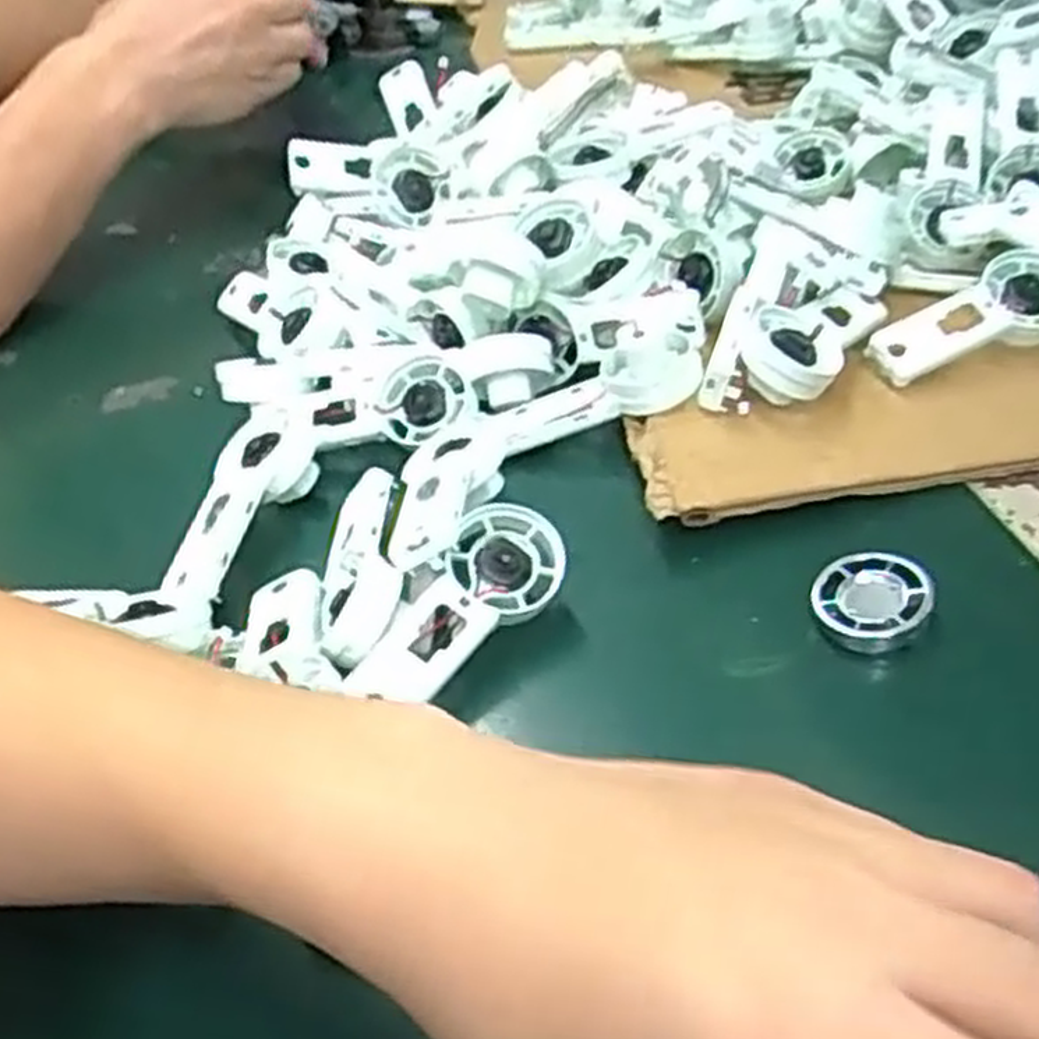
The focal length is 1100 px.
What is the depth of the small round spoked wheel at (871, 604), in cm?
37.7
